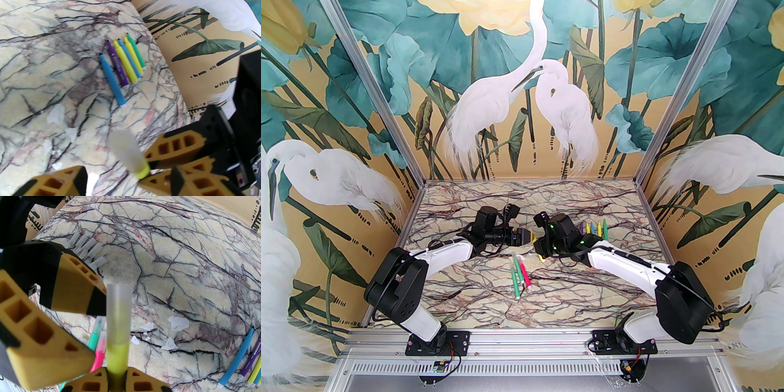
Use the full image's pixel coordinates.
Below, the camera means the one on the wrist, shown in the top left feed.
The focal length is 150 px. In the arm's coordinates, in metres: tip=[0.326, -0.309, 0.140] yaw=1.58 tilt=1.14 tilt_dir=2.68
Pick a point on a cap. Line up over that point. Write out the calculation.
Cap: pixel (124, 146)
Spot straight below the gripper: (121, 168)
Error right in the image ~ -0.018 m
Error up in the image ~ 0.011 m
Image right, in the arm's axes = (cos(yaw), sin(yaw)) = (cos(1.58), sin(1.58)) = (-0.009, 1.000)
Image up, in the arm's axes = (-sin(yaw), cos(yaw)) = (-1.000, -0.009)
Move = error right * image right + error up * image up = -0.018 * (-0.009, 1.000) + 0.011 * (-1.000, -0.009) = (-0.011, -0.018) m
Target = tip + move = (0.326, -0.309) + (-0.011, -0.018) = (0.315, -0.327) m
Distance to move = sqrt((-0.011)**2 + (-0.018)**2) = 0.021 m
Lined up to begin with (within 0.02 m)? 0.021 >= 0.02, so no
